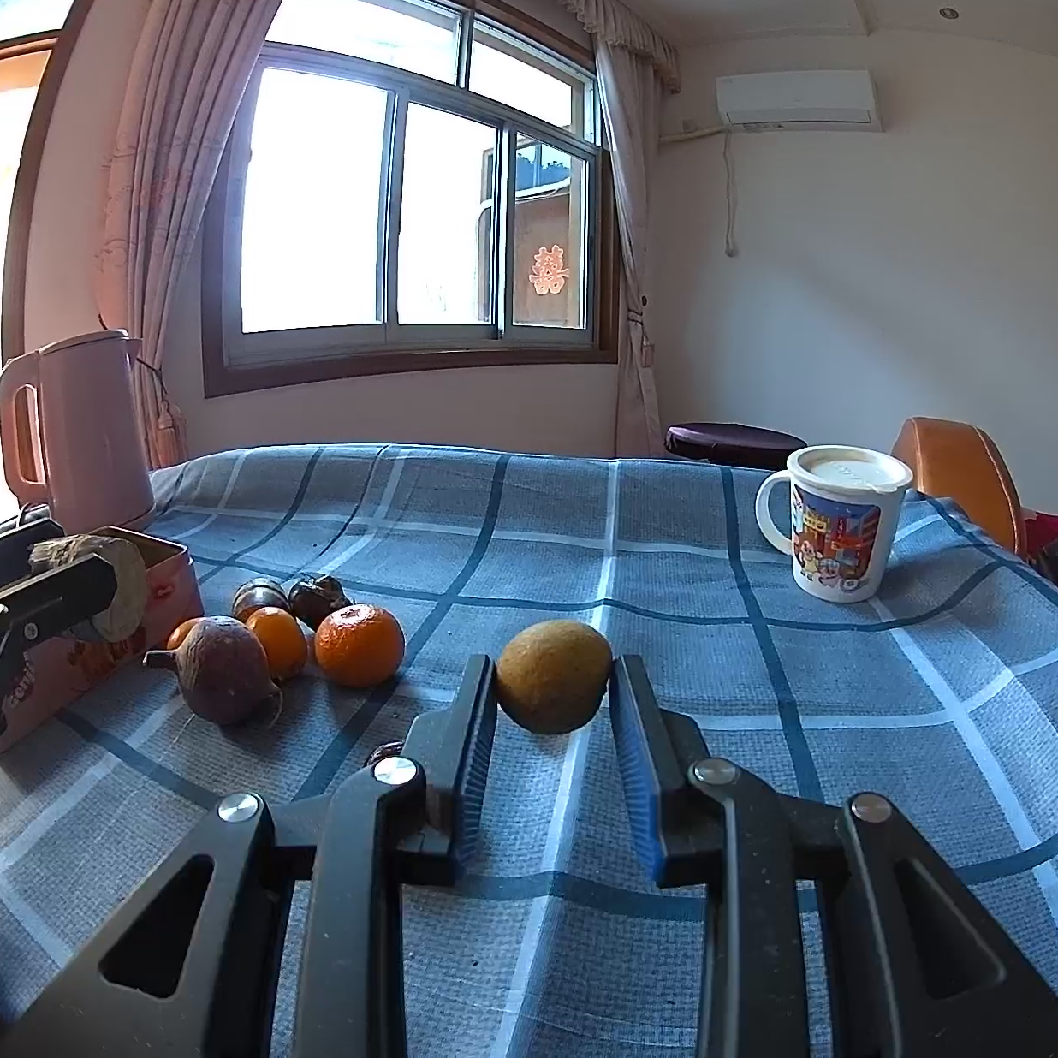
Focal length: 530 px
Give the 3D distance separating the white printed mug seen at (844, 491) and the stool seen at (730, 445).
Roughly 1726mm in a straight line.
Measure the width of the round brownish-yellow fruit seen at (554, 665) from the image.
I'd estimate 24mm.
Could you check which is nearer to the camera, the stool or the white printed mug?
Should be the white printed mug.
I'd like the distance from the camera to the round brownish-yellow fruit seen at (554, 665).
The round brownish-yellow fruit seen at (554, 665) sits about 110mm away.
